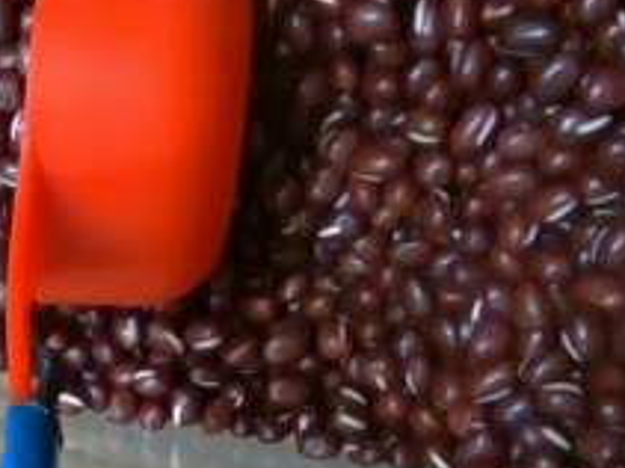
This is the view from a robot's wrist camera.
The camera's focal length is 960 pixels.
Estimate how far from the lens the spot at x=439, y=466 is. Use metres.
approximately 0.153 metres
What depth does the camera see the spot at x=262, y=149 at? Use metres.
approximately 0.161 metres
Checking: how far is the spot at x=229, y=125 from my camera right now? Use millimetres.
approximately 142 millimetres
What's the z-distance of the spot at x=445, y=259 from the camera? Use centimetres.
approximately 15.7 centimetres
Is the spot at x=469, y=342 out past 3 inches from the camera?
yes
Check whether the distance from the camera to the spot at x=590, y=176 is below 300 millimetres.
yes
